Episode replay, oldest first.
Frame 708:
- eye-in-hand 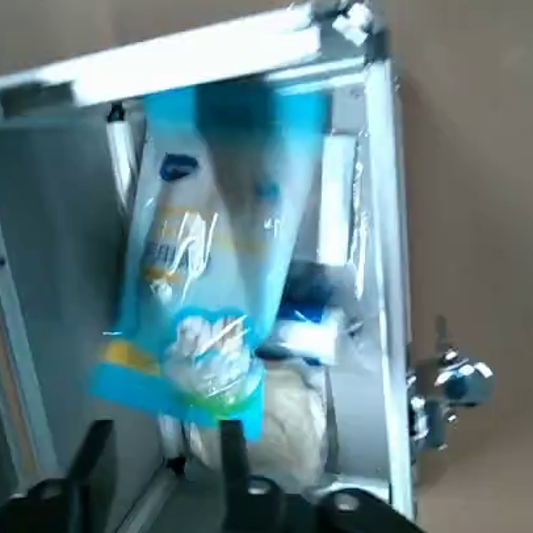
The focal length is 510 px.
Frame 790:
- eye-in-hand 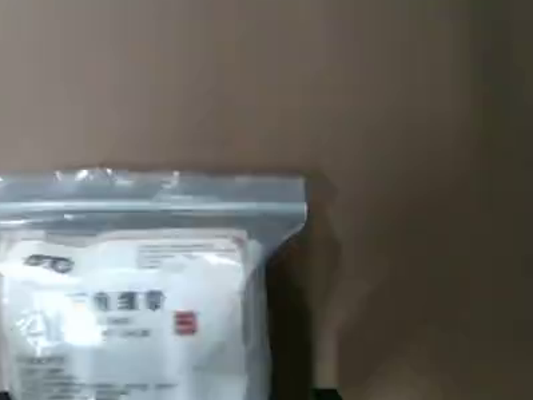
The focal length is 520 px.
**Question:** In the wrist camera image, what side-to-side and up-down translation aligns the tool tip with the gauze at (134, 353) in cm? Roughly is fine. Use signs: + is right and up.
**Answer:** (-1, 2)

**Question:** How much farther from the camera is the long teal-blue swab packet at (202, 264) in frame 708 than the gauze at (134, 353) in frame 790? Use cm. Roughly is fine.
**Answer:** 14

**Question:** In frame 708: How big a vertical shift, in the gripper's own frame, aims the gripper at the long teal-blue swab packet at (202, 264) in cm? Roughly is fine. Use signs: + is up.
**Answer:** 4

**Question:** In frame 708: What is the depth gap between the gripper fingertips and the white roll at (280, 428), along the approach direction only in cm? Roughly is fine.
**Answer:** 13

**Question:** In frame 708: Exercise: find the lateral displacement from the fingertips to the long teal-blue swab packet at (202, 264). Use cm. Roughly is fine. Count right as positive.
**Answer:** 1

